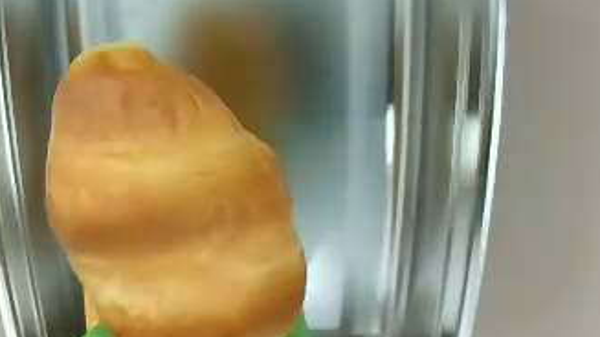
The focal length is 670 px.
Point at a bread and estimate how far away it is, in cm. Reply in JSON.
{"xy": [169, 200], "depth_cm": 10.7}
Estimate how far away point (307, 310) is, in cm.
22.2
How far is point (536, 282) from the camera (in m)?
0.220
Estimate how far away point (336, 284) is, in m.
0.218
